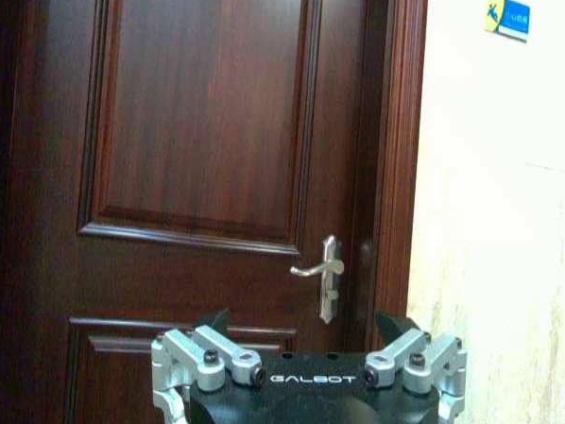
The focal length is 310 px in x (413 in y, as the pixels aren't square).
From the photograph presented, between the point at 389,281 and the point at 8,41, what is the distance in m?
0.751

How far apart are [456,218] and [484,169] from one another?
0.102 m

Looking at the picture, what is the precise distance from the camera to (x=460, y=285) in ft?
2.073

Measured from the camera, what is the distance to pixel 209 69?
0.635 meters

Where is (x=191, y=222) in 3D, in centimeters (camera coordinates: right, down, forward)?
(-18.8, 1.6, 62.7)

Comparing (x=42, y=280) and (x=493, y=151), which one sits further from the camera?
(x=493, y=151)

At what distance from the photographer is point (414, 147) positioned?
0.591 metres

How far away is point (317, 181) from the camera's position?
2.204 ft

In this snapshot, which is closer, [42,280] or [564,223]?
[42,280]

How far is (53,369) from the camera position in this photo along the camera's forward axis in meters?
0.580

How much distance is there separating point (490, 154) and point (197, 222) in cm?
62.3

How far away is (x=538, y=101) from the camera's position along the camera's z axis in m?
0.671

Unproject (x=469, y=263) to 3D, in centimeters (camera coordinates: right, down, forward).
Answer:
(38.6, 8.1, 63.5)

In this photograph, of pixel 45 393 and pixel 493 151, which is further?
pixel 493 151

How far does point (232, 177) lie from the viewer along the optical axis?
0.643 metres

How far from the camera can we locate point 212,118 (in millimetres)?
636

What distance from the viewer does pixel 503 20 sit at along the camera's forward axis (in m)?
0.660

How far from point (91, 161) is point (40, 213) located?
0.114 meters

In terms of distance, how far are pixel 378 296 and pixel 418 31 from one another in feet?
1.289

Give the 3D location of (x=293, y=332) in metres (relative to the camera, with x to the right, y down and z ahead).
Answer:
(0.020, 0.195, 0.660)

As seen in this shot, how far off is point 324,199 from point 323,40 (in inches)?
10.29
